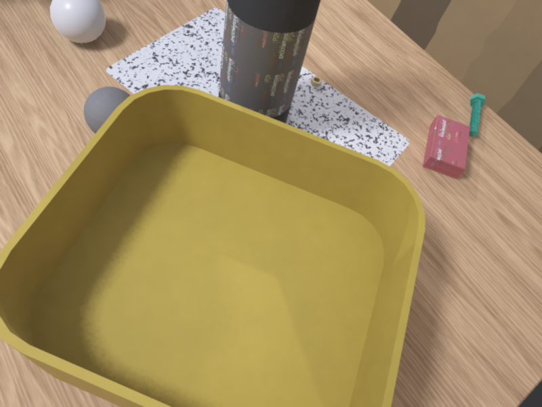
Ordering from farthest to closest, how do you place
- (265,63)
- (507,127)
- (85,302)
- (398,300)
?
(507,127) > (265,63) > (85,302) > (398,300)

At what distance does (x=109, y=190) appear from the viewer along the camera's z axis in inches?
18.02

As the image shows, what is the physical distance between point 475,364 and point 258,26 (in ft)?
1.256

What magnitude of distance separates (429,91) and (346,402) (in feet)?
1.459

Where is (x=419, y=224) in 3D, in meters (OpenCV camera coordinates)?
(0.134, 0.019, 0.403)

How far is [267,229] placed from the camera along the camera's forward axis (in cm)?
47.1

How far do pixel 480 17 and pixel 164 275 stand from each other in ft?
2.191

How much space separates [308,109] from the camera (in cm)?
57.7

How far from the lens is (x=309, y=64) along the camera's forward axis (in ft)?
2.046

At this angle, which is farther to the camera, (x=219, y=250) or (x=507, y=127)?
(x=507, y=127)

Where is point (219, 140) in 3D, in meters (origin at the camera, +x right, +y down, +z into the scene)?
(-0.056, -0.070, 0.487)

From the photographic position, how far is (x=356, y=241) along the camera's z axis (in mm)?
481

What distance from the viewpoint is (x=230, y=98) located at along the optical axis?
0.491 meters

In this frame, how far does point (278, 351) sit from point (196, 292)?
0.095 m

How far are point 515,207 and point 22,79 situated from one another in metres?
0.616

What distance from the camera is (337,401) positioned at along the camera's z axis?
392mm

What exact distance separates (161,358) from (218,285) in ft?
0.272

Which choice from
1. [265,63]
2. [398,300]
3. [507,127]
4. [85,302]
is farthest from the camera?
[507,127]

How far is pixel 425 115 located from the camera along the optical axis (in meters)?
0.607

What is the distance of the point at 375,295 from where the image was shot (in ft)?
1.481

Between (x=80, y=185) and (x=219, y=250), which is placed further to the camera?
(x=219, y=250)

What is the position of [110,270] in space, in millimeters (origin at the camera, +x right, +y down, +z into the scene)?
(-153, 63, 420)
